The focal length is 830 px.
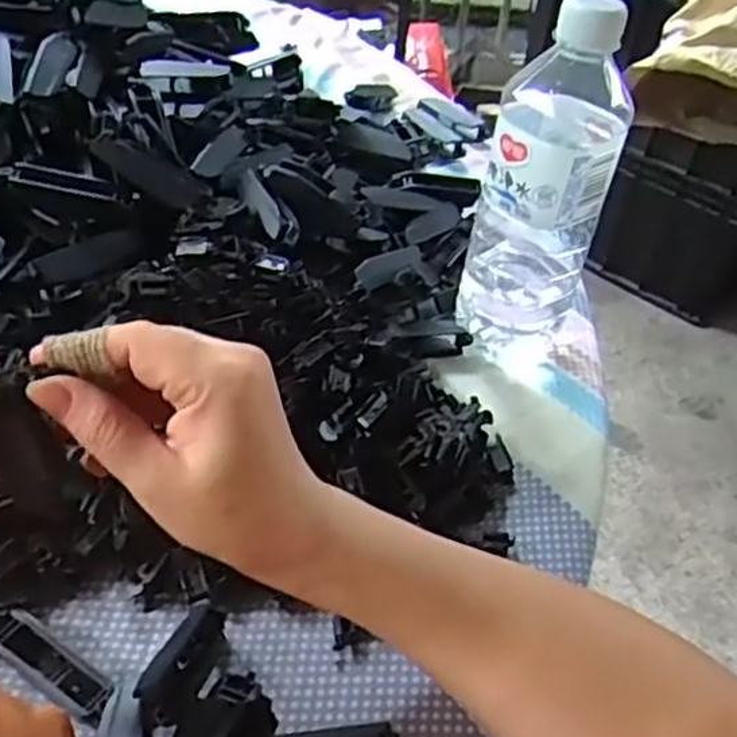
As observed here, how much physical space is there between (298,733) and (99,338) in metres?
0.18

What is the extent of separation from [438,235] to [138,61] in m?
0.23

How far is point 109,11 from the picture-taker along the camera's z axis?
1.771ft

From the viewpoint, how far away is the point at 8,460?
388 mm

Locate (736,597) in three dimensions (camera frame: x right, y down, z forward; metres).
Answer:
(0.622, 0.387, 1.399)

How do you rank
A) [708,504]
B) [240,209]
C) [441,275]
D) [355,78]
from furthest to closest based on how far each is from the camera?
[708,504], [355,78], [441,275], [240,209]

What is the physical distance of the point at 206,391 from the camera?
0.28 metres

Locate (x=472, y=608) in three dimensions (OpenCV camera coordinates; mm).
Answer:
(40, 93, 320)

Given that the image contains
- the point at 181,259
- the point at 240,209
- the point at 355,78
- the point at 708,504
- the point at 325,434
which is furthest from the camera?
the point at 708,504

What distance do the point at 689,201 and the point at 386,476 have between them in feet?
5.27

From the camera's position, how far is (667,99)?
1569 mm

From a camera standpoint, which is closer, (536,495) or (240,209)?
(536,495)

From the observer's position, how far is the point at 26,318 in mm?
418

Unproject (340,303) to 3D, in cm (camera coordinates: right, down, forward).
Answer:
(-1.7, -3.9, 49.5)

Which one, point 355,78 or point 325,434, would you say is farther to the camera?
point 355,78

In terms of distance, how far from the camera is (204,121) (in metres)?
0.54

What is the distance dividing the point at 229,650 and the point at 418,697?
85 millimetres

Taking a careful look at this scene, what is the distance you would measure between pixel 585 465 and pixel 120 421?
28.1cm

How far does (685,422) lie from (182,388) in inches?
59.82

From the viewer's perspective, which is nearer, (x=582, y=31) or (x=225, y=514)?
(x=225, y=514)

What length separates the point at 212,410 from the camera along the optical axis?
27.8cm

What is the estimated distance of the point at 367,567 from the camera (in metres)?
0.31

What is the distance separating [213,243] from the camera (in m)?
0.47
